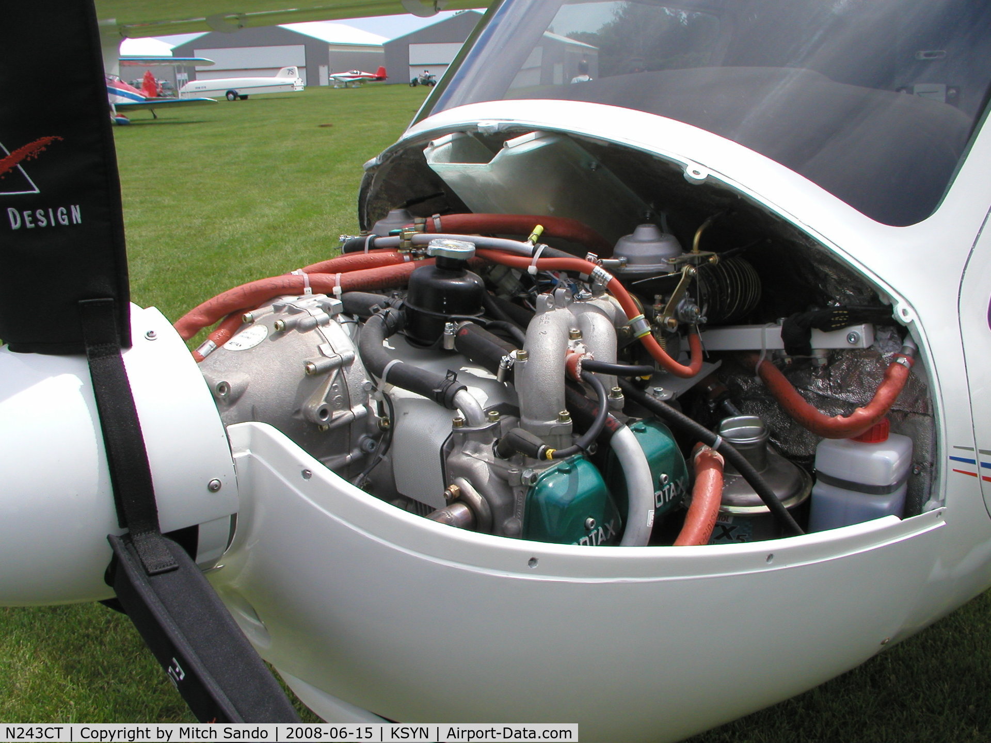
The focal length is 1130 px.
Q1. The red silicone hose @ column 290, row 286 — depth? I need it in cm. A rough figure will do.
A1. The depth is 128cm.

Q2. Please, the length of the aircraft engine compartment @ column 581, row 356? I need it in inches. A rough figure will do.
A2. Somewhere around 32in.

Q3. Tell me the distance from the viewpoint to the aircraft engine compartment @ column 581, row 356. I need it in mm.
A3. The camera is 1162mm from the aircraft engine compartment @ column 581, row 356.

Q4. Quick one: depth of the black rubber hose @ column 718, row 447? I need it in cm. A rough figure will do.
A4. Close to 118cm.

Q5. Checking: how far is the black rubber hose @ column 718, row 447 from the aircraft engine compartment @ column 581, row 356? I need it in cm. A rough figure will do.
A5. roughly 18cm

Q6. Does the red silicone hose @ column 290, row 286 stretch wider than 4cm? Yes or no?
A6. no

